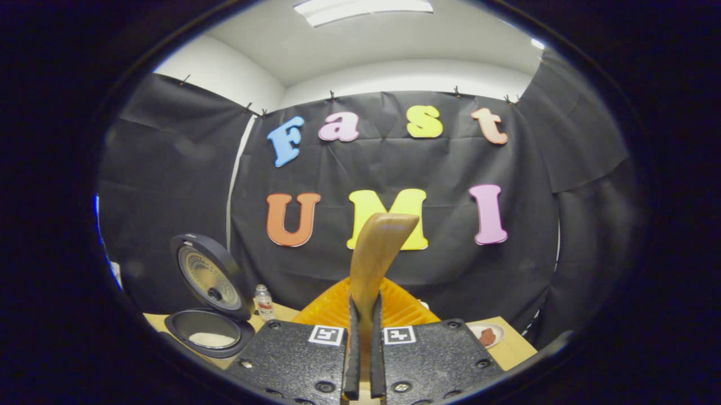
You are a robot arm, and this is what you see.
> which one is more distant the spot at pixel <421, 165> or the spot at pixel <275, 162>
spot at pixel <275, 162>
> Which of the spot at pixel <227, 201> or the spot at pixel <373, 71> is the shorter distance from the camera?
spot at pixel <227, 201>
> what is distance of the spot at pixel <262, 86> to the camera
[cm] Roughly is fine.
138
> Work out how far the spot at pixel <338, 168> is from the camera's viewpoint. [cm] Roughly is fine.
90
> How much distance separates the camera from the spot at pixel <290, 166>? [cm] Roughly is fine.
94
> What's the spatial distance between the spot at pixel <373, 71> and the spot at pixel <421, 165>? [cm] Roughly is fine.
124
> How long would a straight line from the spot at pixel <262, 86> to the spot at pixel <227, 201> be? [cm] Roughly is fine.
161
